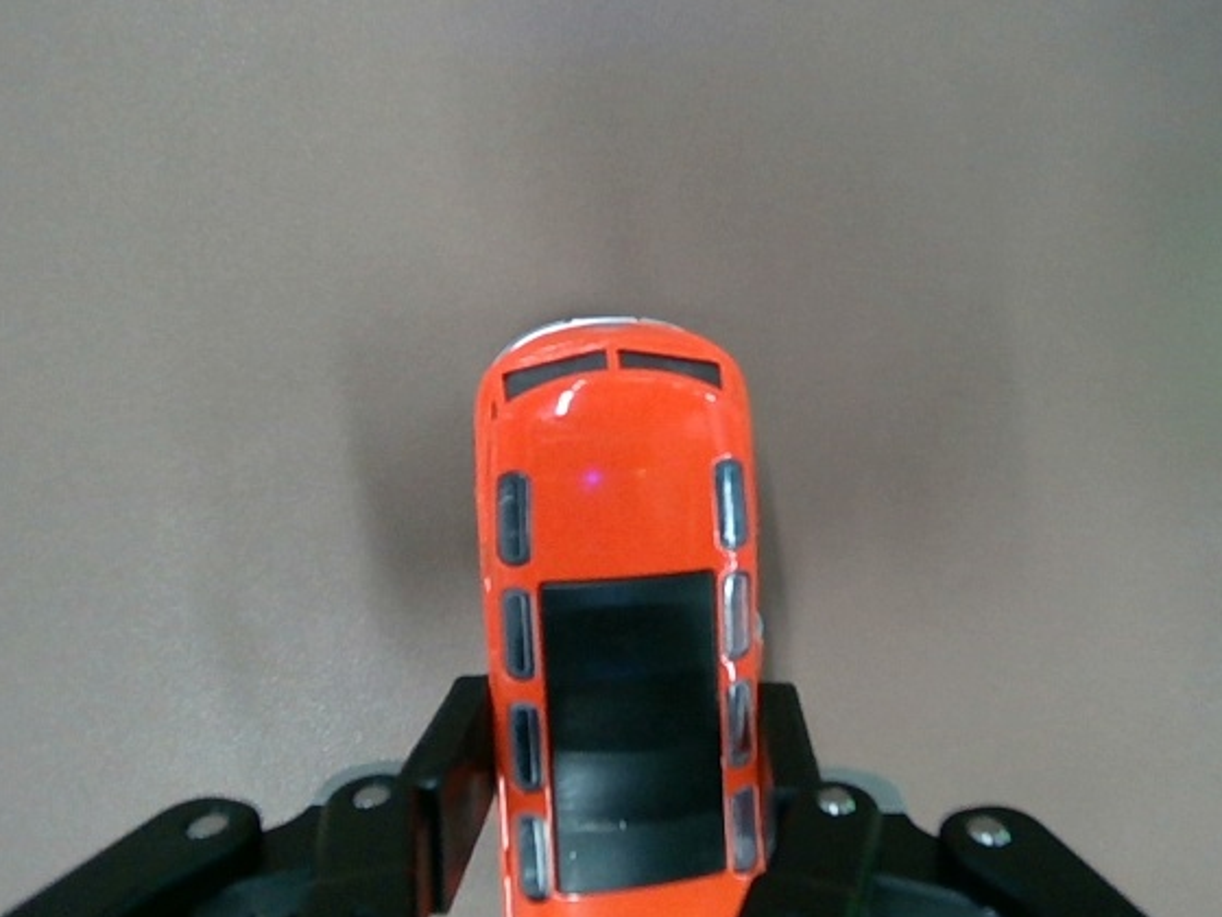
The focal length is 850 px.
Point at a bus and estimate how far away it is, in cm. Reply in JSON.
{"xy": [616, 435], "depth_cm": 14.6}
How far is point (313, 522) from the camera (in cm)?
17.3
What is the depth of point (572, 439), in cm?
14.5
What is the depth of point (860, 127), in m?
0.192
